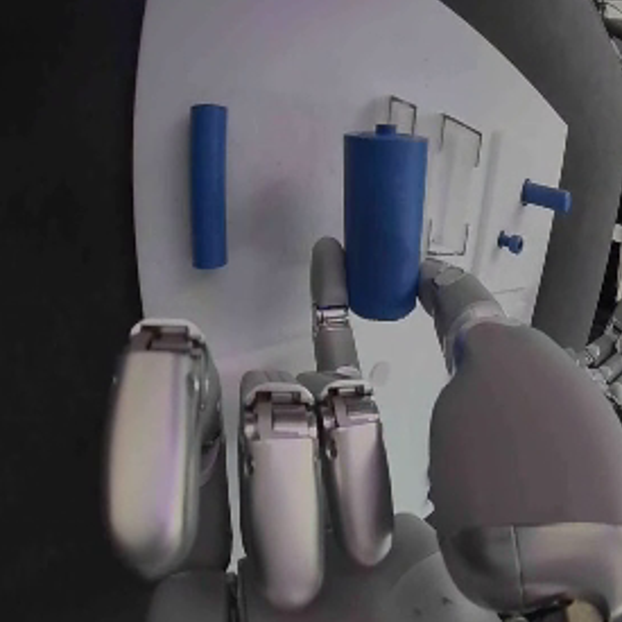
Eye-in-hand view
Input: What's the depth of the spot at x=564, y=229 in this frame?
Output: Roughly 11.5 in from the viewpoint.
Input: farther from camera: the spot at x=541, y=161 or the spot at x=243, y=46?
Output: the spot at x=541, y=161
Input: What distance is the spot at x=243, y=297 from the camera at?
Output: It's 5.6 in away.
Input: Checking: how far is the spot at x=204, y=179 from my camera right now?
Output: That's 4.3 in.
